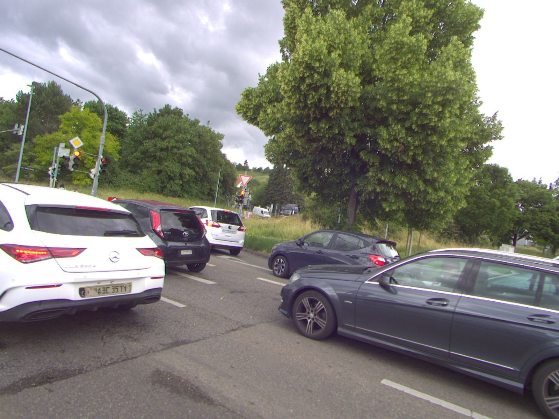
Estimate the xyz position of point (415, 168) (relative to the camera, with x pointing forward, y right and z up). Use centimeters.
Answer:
(1124, 452, 132)

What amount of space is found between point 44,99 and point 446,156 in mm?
60193

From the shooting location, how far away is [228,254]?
1316 centimetres

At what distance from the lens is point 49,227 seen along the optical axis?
3.31 m

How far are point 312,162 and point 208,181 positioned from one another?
58487mm

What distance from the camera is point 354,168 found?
470 inches

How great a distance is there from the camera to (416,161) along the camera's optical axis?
10.8m

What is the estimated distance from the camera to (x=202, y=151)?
2569 inches

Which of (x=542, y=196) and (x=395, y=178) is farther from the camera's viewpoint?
(x=542, y=196)

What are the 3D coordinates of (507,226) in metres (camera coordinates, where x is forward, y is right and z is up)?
(34.36, 23.51, -1.67)

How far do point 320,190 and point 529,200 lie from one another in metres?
38.6

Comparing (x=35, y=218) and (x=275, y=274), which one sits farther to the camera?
(x=275, y=274)

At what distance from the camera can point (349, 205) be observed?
14050 millimetres

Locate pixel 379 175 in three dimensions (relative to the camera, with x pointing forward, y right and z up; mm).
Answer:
(10549, 3111, 1007)

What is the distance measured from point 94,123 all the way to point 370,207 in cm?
5330

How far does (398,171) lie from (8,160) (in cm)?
5757

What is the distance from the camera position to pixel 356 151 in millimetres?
11730

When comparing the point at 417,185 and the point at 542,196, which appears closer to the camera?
the point at 417,185

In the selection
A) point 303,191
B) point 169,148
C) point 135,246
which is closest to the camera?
point 135,246

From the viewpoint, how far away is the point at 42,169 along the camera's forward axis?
50394 millimetres

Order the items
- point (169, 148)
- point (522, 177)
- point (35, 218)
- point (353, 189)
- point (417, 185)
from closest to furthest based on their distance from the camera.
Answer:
1. point (35, 218)
2. point (417, 185)
3. point (353, 189)
4. point (522, 177)
5. point (169, 148)

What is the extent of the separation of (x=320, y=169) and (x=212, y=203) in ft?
183

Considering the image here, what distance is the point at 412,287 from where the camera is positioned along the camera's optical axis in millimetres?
3887
